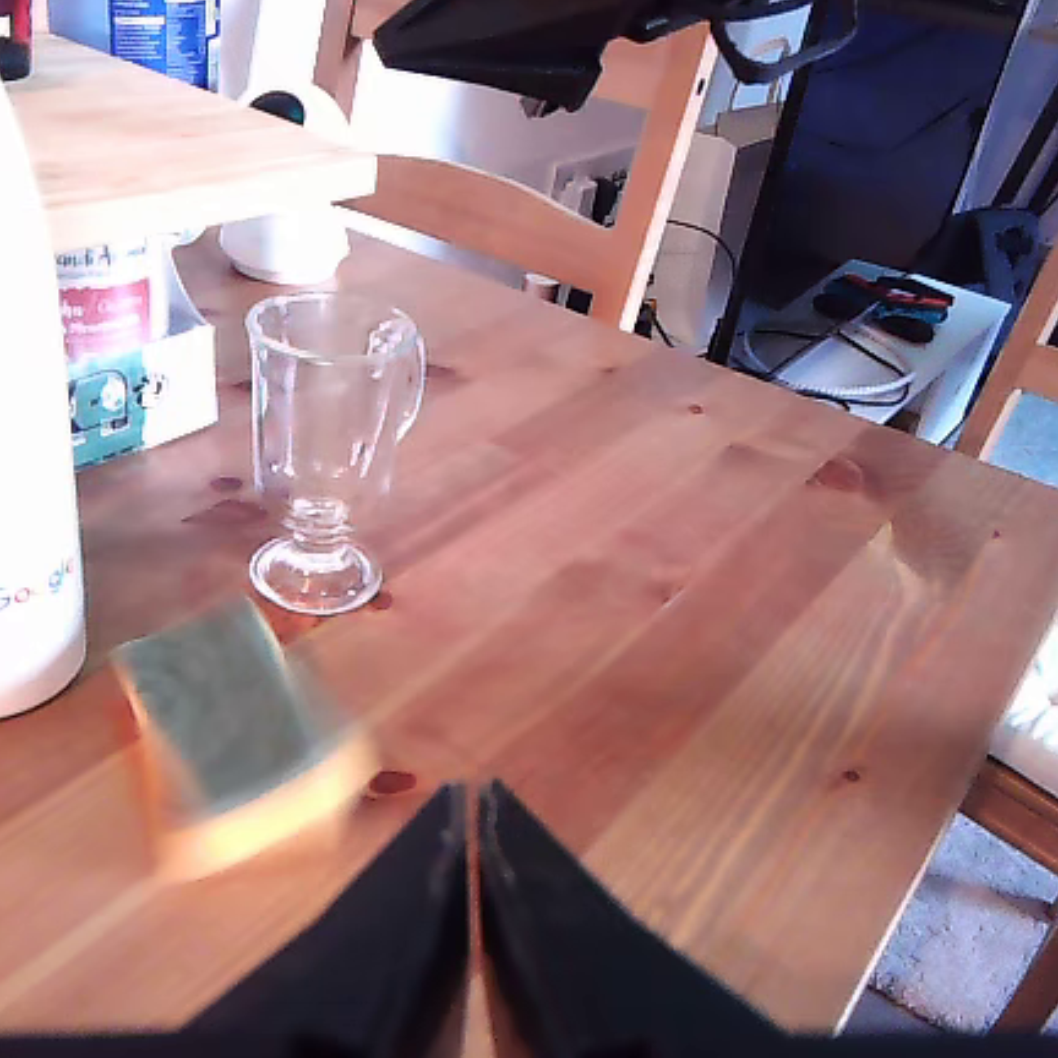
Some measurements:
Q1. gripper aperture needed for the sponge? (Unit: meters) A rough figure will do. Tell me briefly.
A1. To fit around the sponge, the fingers should spread 0.07 m.

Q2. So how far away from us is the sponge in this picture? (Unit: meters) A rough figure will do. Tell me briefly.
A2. The sponge lies at roughly 0.36 m from the camera.

